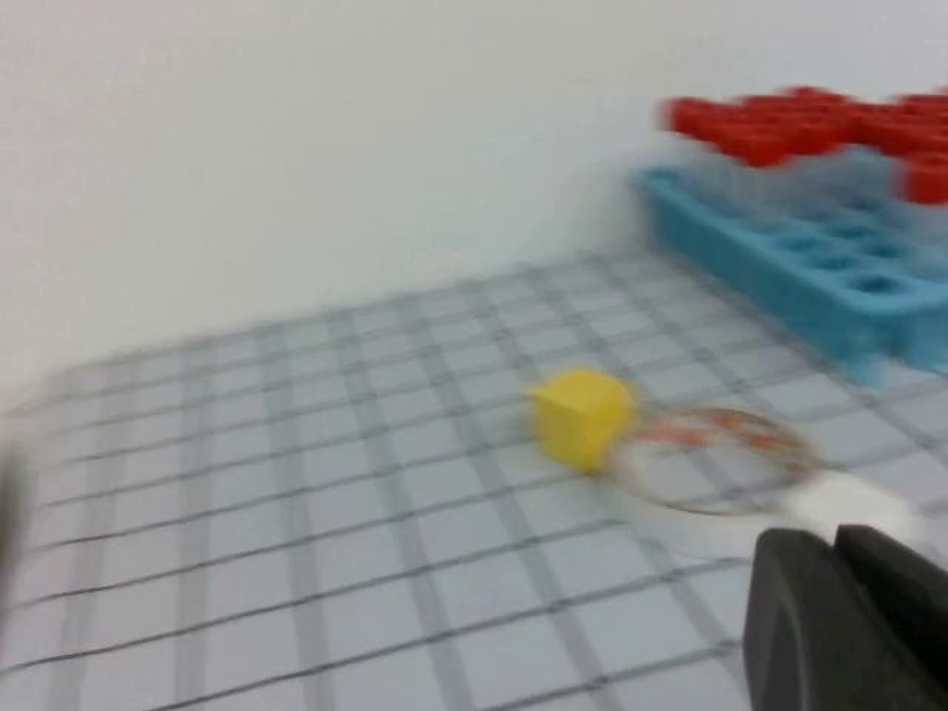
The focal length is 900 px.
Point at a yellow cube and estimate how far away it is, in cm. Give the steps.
Location: (584, 406)
Edges: (561, 459), (598, 372)
Span in the image = √((598 - 561)² + (459 - 372)²) = 95 px
Actual span ≈ 4.6 cm
Depth = focal length × actual span / span in the image = 900 × 4.6 / 95 = 43.6 cm
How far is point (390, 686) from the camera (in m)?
0.33
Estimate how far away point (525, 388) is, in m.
0.51
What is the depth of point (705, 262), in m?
0.62
